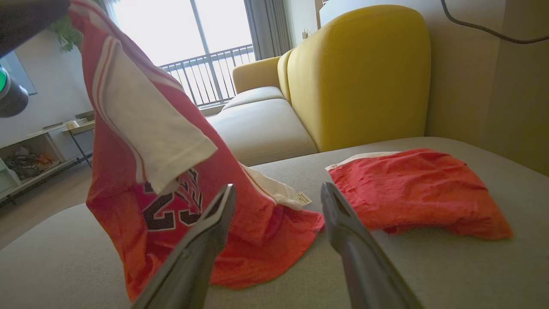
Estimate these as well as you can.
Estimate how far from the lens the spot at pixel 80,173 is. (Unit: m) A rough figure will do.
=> 2.22 m
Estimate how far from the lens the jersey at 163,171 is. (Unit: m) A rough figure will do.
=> 0.18 m
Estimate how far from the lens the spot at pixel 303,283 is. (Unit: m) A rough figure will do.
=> 0.22 m
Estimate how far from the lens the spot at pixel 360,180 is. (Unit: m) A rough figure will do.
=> 0.29 m
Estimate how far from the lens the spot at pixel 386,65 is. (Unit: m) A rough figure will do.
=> 0.55 m
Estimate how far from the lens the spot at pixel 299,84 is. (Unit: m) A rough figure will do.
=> 0.97 m
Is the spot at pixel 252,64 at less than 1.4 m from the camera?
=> no
